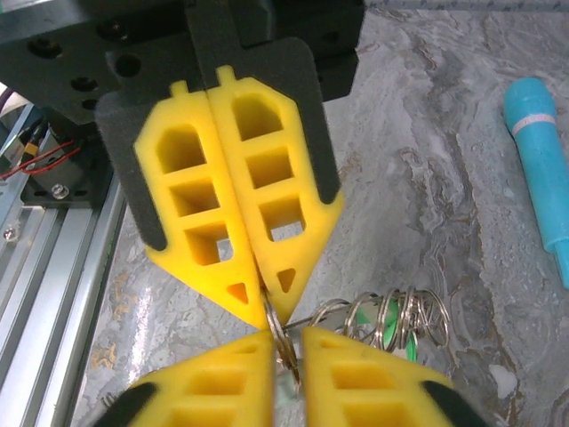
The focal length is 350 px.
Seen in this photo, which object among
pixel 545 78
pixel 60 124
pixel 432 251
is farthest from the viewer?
pixel 545 78

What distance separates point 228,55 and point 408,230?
0.264 m

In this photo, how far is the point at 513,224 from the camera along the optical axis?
31.7cm

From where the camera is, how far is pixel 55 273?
274 mm

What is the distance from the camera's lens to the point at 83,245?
11.36 inches

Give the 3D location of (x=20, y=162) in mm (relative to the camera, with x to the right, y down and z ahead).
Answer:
(-248, -48, 322)

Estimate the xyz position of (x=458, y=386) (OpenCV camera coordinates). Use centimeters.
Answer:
(12.0, 12.0, 23.9)

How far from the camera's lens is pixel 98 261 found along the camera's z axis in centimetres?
28.1

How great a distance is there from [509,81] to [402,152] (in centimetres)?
21.2

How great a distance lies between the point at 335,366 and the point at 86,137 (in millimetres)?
348

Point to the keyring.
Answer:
(396, 313)

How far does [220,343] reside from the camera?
0.816 ft

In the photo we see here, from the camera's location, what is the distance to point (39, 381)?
0.758 ft

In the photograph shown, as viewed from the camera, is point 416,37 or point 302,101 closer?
point 302,101

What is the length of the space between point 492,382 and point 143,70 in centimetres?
28.3

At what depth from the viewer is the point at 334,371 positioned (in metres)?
0.071

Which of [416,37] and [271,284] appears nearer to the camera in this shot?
[271,284]

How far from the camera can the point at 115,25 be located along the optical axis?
0.276ft
